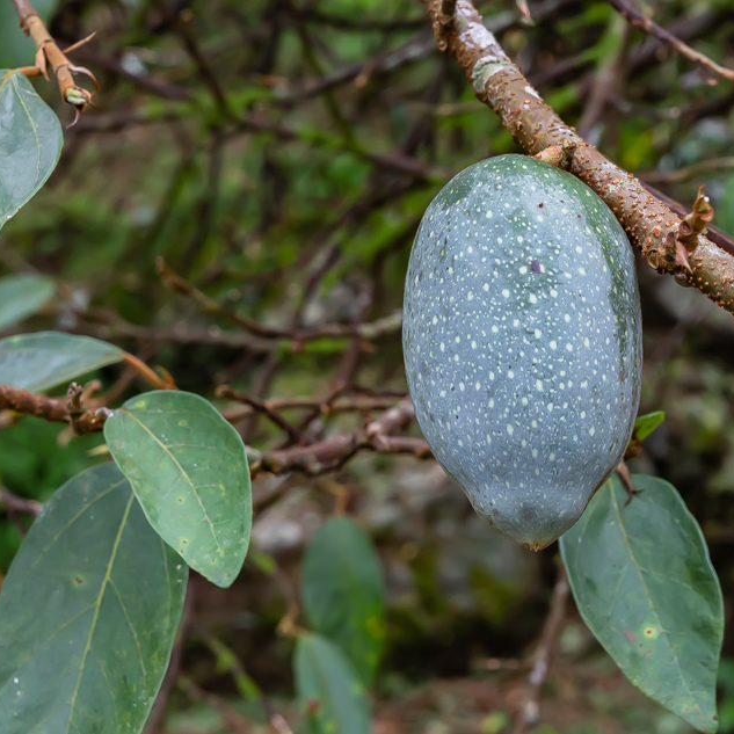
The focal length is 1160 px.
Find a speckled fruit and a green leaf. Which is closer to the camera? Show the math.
Speckled fruit: at (524, 343), depth ≈ 20.6 cm
Green leaf: at (651, 594), depth ≈ 25.5 cm
Comparison: 20.6 < 25.5
Answer: speckled fruit
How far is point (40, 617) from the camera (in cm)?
25.1
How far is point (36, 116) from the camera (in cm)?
24.2
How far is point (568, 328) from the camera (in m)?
0.21
